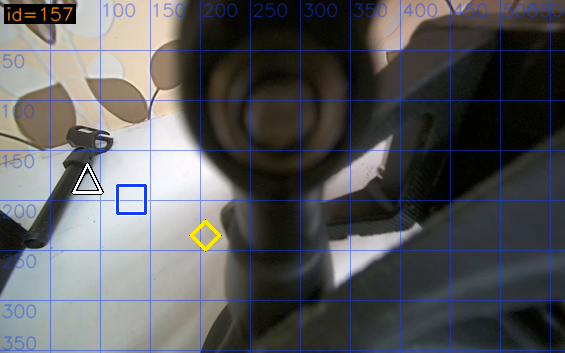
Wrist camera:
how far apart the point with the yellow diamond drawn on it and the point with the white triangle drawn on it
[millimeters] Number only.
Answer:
204
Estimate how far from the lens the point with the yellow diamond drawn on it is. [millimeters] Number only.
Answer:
214
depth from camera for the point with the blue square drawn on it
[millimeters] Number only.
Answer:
247
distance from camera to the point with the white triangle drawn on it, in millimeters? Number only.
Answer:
273
